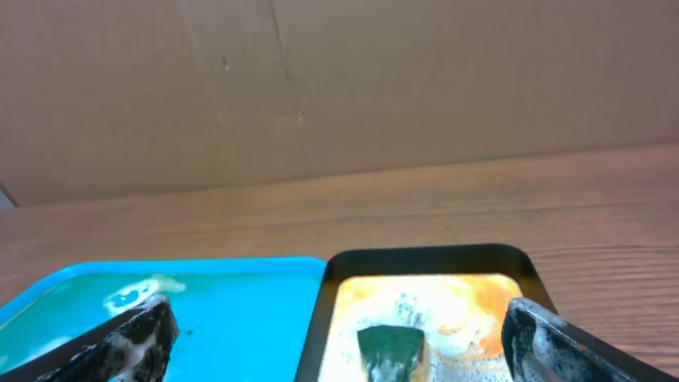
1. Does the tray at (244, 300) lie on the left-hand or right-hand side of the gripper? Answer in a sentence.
To bring the tool in line with the tray at (244, 300), nudge it left.
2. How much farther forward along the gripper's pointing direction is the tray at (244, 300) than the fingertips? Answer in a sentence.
In the gripper's forward direction, the gap from the tips to the tray at (244, 300) measures 21.7 centimeters.
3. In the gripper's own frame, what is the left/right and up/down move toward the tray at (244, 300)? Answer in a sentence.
The alignment correction needed for the tray at (244, 300) in the gripper's own frame is 10.1 centimeters to the left and 19.4 centimeters down.
